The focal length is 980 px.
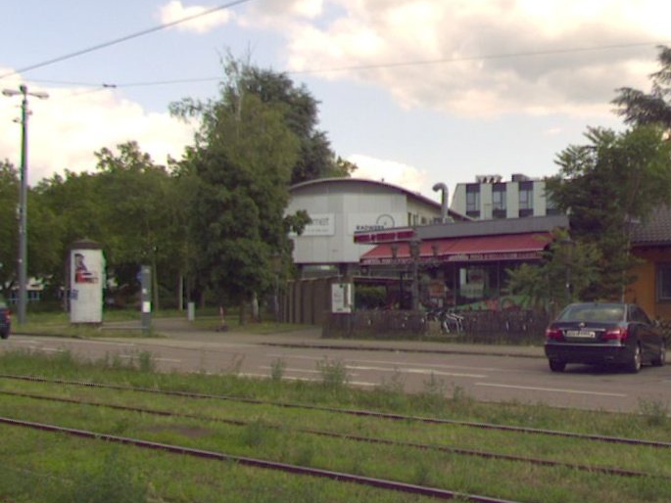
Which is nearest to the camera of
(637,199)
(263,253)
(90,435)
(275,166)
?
(90,435)

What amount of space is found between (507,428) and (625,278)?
74.8 feet

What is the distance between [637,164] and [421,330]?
9.03 meters

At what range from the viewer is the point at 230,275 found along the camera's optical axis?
4458cm

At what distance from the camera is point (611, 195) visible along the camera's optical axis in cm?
3144

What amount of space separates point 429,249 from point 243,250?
9.65 m

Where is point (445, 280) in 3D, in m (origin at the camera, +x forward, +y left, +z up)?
(43.31, -4.94, -1.27)

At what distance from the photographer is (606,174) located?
31850 millimetres

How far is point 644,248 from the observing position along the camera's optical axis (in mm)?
33558

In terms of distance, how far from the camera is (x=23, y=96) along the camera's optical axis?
46295 millimetres

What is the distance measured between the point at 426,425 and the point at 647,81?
53.6 m

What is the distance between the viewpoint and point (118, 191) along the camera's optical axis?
7214 centimetres

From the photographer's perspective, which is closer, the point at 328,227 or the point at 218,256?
the point at 218,256

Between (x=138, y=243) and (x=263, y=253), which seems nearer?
(x=263, y=253)

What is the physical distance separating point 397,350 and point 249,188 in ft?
54.9

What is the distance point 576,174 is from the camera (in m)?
32.8

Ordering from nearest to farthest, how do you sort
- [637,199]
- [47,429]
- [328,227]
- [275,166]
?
[47,429] < [637,199] < [275,166] < [328,227]

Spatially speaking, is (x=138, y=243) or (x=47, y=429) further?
(x=138, y=243)

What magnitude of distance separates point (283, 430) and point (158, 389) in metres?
5.78

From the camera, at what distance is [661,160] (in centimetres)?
3194

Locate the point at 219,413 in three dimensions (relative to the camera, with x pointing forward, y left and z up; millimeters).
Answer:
(12972, 1444, -2034)

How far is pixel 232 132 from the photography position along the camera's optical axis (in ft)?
164

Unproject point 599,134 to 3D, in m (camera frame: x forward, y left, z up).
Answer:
(33.12, -9.23, 3.96)
